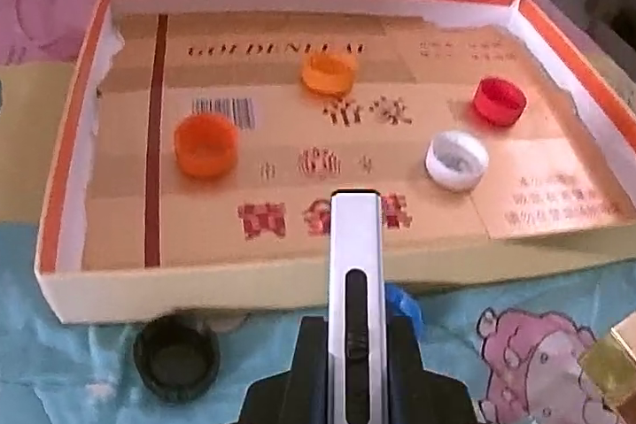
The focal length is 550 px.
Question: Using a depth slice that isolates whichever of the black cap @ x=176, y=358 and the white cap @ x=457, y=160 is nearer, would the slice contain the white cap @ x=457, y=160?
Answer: no

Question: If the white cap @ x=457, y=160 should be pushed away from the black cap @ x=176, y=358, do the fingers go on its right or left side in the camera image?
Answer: left

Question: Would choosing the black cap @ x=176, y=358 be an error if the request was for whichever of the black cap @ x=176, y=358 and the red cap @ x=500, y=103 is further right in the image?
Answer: yes

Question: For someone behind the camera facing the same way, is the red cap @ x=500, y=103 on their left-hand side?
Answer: no

